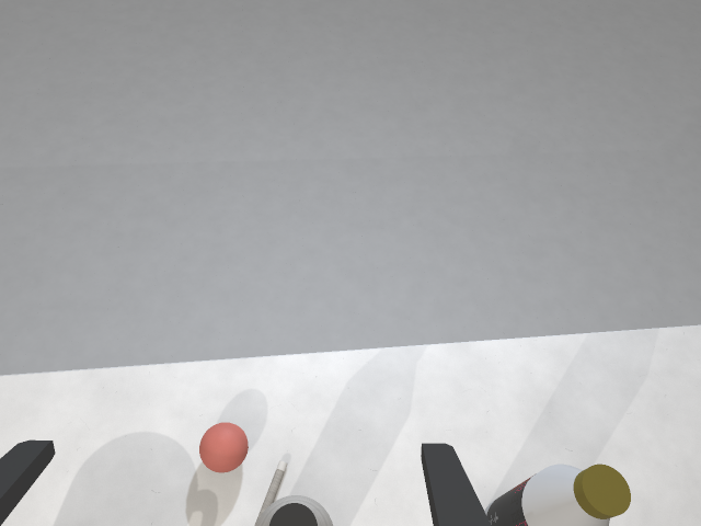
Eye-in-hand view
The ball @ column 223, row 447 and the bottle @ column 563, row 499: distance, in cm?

27 cm

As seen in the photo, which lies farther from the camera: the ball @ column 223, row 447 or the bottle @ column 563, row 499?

The ball

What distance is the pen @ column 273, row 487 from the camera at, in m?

0.47 m

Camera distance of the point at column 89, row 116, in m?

2.01 m

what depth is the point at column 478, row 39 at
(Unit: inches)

98 in

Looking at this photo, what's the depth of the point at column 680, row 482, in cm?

51 cm

